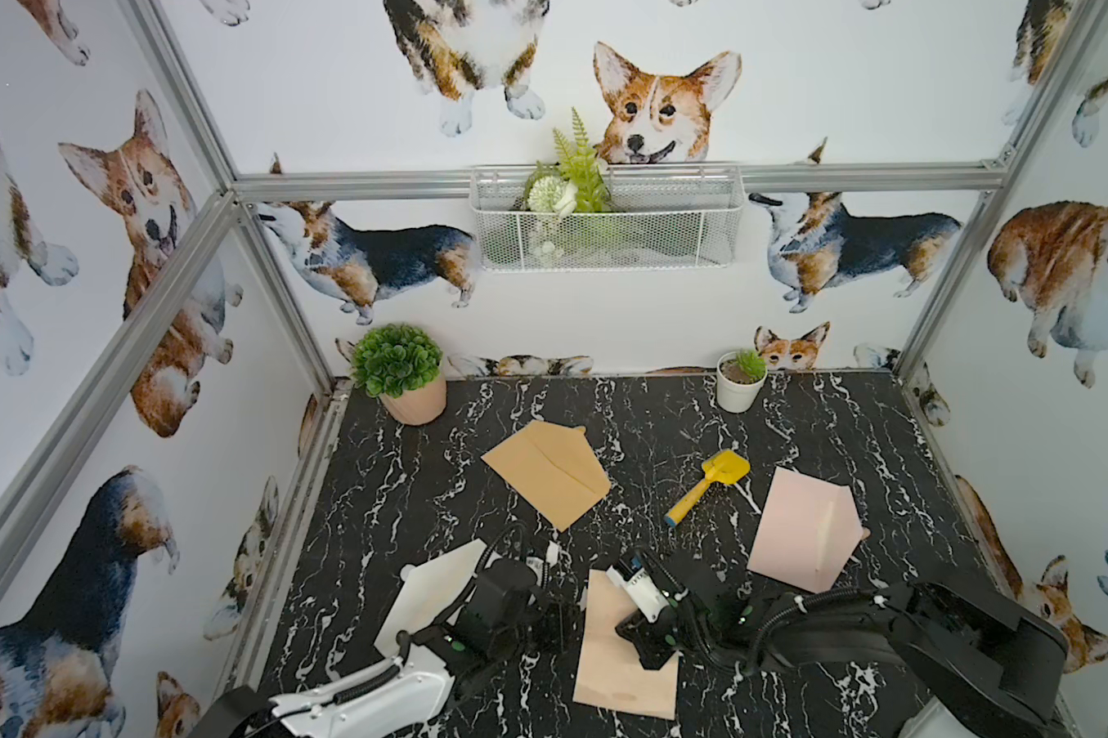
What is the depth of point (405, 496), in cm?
106.5
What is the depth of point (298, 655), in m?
0.886
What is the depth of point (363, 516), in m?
1.040
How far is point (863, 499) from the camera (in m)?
1.051
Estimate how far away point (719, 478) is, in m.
1.052
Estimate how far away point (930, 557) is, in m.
0.984
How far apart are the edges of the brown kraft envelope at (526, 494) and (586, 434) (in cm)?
15.5
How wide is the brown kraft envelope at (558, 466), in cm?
21.0
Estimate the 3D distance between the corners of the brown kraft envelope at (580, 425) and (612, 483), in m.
0.126
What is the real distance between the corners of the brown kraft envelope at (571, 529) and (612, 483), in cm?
10.7
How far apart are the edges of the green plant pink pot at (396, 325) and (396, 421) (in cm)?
17.8
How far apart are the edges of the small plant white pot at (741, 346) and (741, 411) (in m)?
0.126
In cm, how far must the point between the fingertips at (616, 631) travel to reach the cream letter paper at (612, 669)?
5.3
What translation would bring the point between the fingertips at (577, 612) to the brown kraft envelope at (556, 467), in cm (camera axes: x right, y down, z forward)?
-4.3, -19.4, 22.1
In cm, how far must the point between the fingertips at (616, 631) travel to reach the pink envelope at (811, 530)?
37.0
